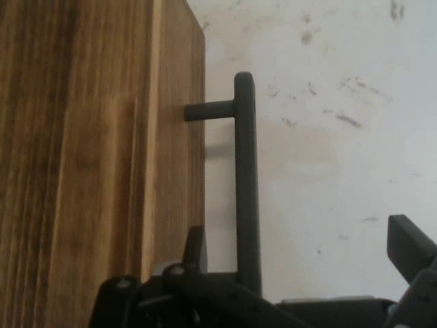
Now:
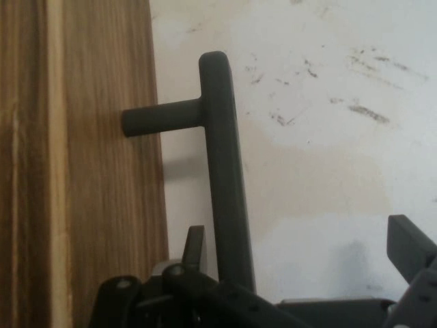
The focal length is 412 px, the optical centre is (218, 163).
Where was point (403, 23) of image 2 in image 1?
[379, 61]
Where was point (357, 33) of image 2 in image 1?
[346, 66]
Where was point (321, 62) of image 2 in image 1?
[320, 85]
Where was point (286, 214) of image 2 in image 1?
[286, 186]
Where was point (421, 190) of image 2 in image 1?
[381, 174]
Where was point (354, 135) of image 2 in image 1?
[338, 135]
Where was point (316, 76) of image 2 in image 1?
[315, 94]
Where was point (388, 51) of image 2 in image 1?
[367, 79]
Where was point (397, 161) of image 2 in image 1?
[366, 154]
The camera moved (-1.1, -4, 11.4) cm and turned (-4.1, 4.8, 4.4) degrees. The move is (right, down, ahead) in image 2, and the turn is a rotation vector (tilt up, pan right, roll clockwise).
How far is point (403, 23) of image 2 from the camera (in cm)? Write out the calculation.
Match in image 1: (379, 61)
Lens distortion: small
With the camera's turn undone = (379, 61) rotated by (4.1, -4.8, -4.4) degrees = (334, 22)
Disparity in x = 334 - 403 = -69 px
Pixels from centre = 334 - 218 = 116 px
Depth = (focal length * move right - pixels from centre * move ahead) / disparity = (412 * (-1.1) - 116 * 11.4) / (-69) = (-453.2 - 1322.4) / (-69) = -1775.6 / (-69) = 25.7 cm
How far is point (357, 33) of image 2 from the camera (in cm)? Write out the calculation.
Match in image 1: (346, 66)
Lens distortion: small
With the camera's turn undone = (346, 66) rotated by (4.1, -4.8, -4.4) degrees = (302, 28)
Disparity in x = 302 - 357 = -55 px
Pixels from centre = 302 - 218 = 84 px
Depth = (focal length * move right - pixels from centre * move ahead) / disparity = (412 * (-1.1) - 84 * 11.4) / (-55) = (-453.2 - 957.6) / (-55) = -1410.8 / (-55) = 25.7 cm
